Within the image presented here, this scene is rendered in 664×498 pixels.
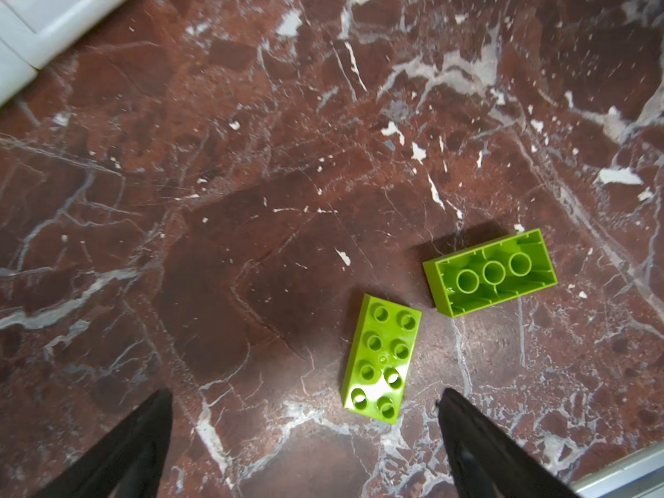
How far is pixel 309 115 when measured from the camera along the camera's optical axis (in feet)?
0.629

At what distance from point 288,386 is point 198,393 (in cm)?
6.0

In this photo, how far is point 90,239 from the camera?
17.5cm

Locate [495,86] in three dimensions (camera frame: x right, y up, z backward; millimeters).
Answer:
(110, 104, -203)

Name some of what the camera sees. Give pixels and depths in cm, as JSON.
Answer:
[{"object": "studs-up brick", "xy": [381, 357], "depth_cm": 16.7}, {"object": "upturned brick", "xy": [490, 273], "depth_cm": 18.0}]

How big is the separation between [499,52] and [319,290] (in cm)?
19.7

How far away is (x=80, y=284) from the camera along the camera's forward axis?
0.173 metres

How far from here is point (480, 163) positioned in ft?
0.653

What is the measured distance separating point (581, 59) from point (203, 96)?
10.28 inches

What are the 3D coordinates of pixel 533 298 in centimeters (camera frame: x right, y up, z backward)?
(13.0, -3.0, -19.7)

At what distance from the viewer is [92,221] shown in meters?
0.176

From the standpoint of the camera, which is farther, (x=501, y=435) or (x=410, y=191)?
(x=410, y=191)

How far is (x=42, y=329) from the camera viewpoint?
17.0 centimetres

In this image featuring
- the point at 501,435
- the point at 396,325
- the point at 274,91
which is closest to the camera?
the point at 501,435

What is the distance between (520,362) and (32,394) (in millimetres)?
323

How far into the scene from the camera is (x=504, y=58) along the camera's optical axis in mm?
205

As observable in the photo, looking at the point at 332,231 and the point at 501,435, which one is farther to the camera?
the point at 332,231

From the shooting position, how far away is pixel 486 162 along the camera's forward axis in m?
0.199
